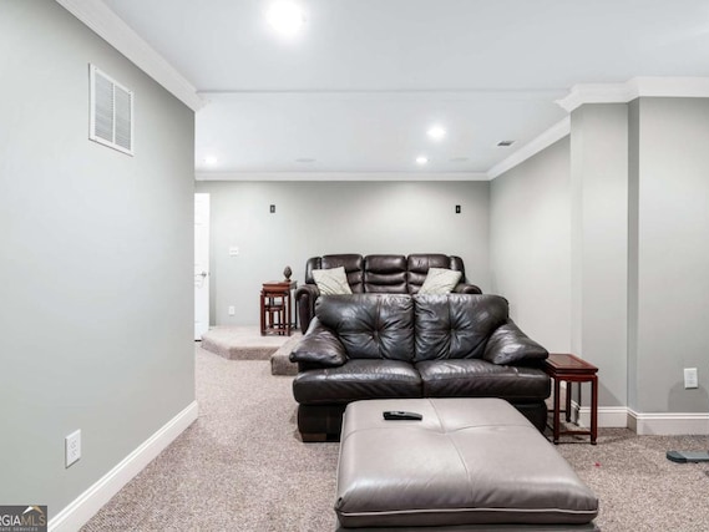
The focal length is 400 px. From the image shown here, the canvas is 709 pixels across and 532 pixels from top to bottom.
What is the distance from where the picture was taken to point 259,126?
149 inches

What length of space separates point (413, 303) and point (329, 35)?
201cm

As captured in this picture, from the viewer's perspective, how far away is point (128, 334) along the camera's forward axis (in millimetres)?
2232

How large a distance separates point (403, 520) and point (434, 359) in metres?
1.77

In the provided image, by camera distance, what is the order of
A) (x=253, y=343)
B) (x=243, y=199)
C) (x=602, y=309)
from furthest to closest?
1. (x=243, y=199)
2. (x=253, y=343)
3. (x=602, y=309)

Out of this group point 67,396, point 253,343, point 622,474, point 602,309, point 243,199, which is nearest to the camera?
point 67,396

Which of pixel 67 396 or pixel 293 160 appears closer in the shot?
pixel 67 396

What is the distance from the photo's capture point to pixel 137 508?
1968 millimetres

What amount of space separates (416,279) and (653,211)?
10.9ft

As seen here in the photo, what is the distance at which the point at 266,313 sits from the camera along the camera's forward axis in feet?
18.7

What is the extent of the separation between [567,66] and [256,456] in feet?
10.4

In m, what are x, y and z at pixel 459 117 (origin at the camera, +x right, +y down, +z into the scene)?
(0.93, -1.32, 3.50)

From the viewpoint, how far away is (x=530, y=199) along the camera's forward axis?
4.56 meters

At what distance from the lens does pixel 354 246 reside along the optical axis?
6.16 meters

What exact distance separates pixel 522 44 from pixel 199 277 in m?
4.99

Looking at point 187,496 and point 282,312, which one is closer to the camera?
point 187,496

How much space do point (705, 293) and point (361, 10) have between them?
291 centimetres

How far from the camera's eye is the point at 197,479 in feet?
7.30

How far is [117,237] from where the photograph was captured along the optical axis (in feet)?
7.03

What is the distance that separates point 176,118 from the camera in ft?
9.10

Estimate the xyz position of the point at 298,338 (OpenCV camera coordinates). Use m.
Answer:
(-0.71, 0.92, 5.09)

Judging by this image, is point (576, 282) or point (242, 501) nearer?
point (242, 501)

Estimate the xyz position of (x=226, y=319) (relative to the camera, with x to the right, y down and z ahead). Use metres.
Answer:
(-1.96, 0.82, 6.12)
